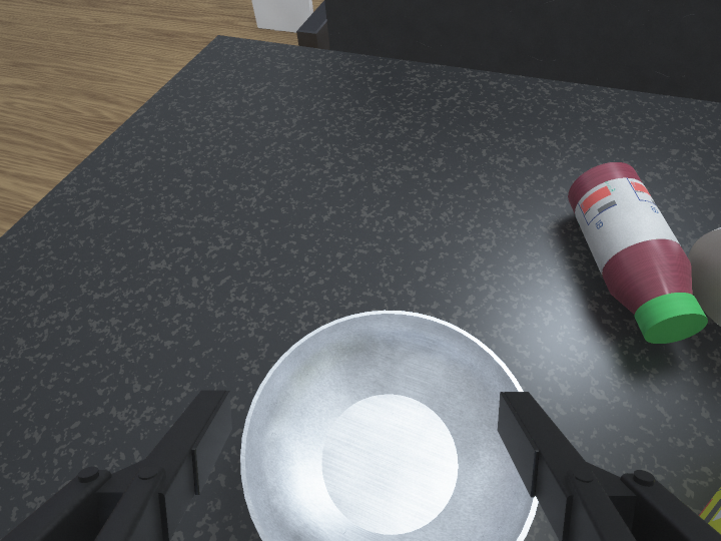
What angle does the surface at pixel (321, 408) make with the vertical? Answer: approx. 65 degrees
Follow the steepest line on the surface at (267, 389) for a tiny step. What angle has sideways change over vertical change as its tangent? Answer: approx. 8 degrees
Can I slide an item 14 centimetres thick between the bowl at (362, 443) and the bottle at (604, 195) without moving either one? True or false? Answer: false
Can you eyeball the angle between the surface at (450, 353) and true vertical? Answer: approx. 34 degrees
